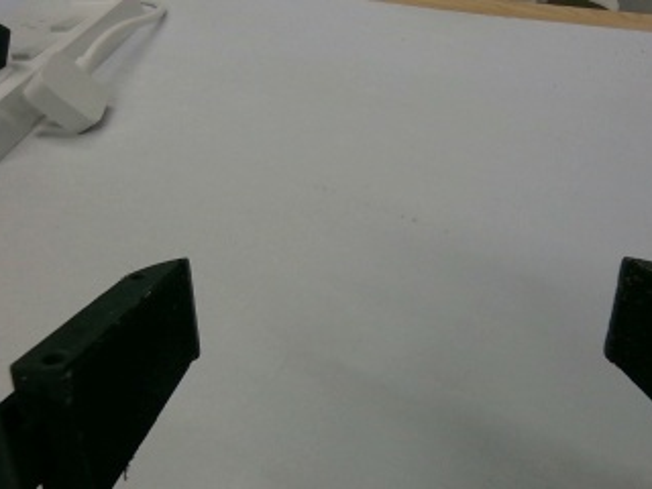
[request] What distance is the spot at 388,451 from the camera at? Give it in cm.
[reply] 12.5 centimeters
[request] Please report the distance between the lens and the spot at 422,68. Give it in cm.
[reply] 28.0 centimeters
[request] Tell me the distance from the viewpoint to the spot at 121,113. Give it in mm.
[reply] 280 millimeters
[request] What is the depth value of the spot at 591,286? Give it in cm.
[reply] 15.3 centimeters
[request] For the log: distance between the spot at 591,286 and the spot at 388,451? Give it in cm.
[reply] 9.4 centimeters
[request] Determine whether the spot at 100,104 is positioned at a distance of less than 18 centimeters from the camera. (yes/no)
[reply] no
